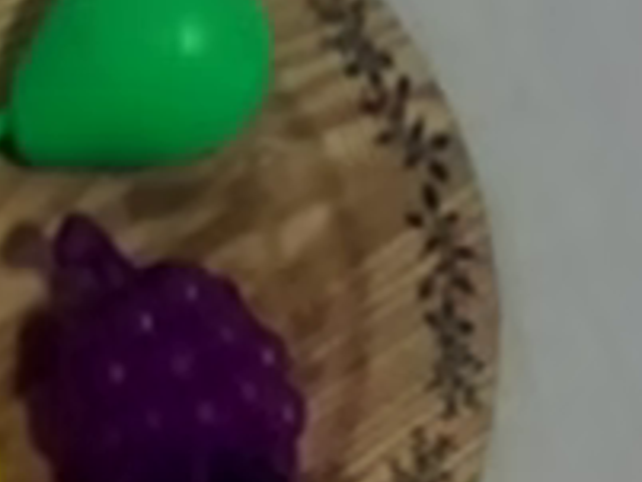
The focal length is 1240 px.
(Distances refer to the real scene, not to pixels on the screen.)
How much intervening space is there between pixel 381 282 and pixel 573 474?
0.112 metres

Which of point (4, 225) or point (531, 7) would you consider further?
point (531, 7)

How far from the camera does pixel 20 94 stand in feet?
1.232

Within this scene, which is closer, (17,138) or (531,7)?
(17,138)

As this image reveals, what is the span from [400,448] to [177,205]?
0.117 metres

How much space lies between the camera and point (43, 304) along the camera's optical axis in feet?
1.300

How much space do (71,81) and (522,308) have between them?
202 millimetres

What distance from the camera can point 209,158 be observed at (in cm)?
43.2

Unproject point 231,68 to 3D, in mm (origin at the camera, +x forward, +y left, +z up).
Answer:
(375, 27, 53)

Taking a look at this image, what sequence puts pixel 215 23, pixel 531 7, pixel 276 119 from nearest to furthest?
1. pixel 215 23
2. pixel 276 119
3. pixel 531 7

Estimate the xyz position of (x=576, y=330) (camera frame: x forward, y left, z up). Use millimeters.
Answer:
(485, -102, -35)

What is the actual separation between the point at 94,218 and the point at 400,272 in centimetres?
11.4

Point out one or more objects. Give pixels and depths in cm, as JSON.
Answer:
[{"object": "pear", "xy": [138, 55], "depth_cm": 36.4}, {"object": "grapes", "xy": [161, 375], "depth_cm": 35.6}]

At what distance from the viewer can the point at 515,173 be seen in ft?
1.596

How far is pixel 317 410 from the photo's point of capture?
0.432 meters

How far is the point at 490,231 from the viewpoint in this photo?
0.477m

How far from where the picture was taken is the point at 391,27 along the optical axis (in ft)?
1.515

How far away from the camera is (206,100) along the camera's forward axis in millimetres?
376
